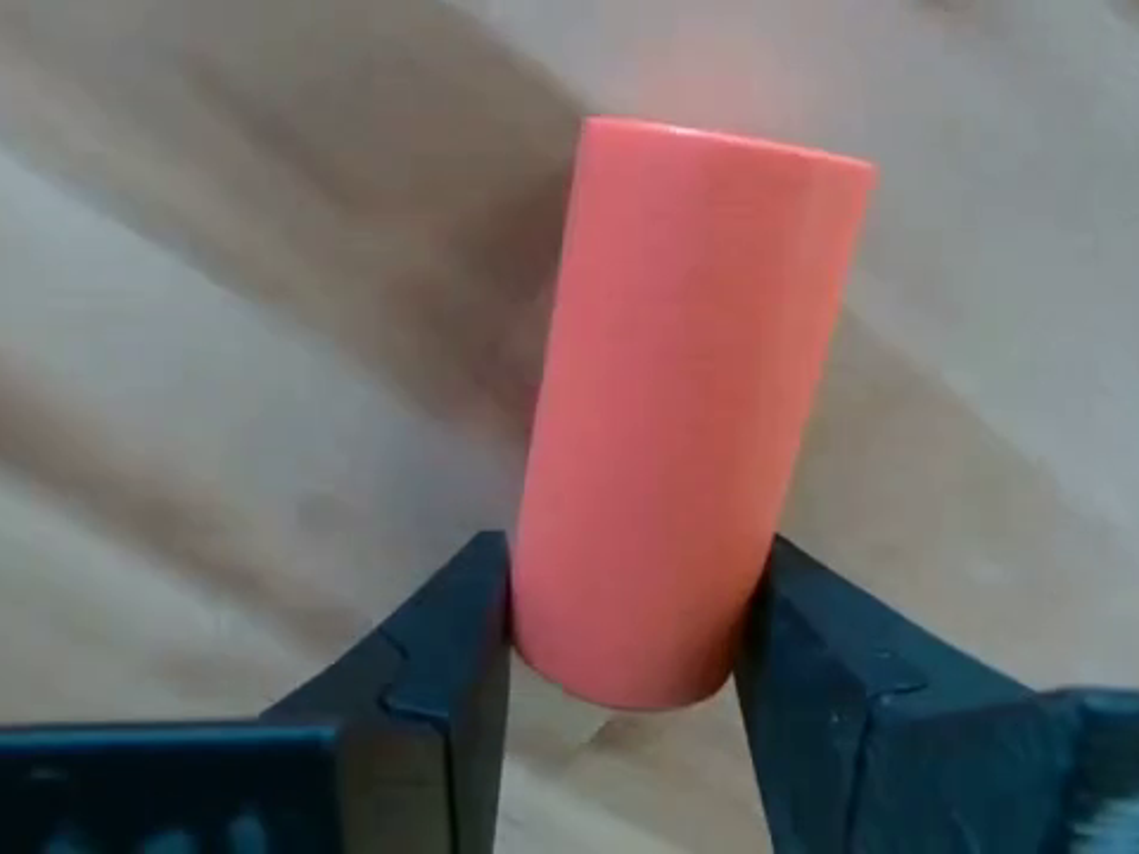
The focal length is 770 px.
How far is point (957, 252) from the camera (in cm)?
10.2
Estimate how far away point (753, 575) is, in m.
0.09
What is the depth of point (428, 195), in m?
0.10
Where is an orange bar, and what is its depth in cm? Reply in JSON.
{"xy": [717, 217], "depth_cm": 6.8}
